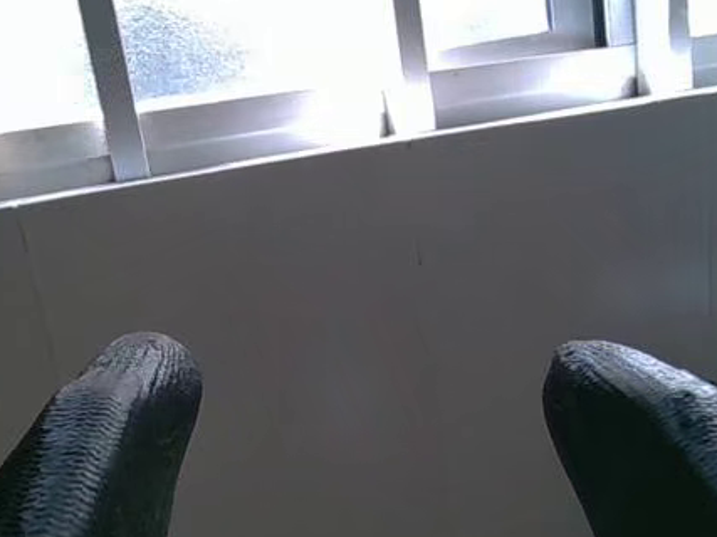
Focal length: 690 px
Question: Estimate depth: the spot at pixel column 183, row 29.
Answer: 16.9 inches.

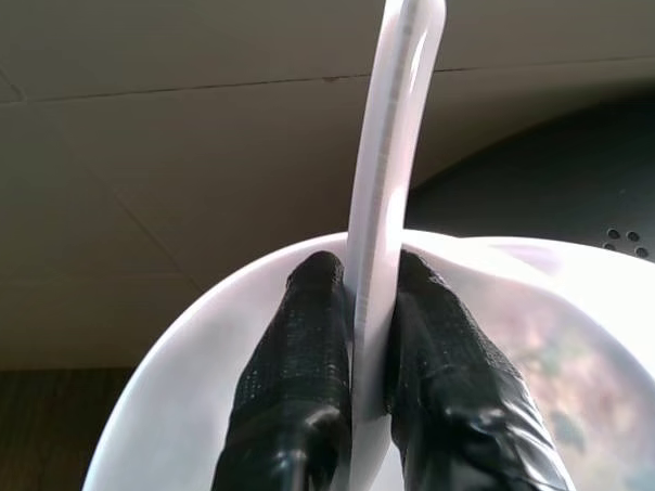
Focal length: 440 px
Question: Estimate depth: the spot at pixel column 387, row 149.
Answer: 2.7 inches.

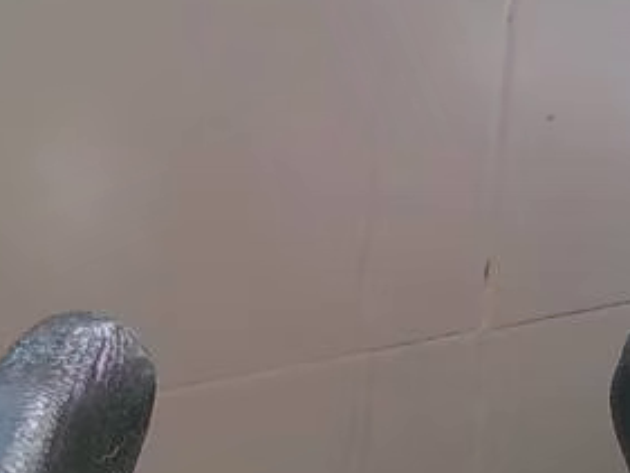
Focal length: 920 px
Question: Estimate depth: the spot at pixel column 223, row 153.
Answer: 11.2 inches.

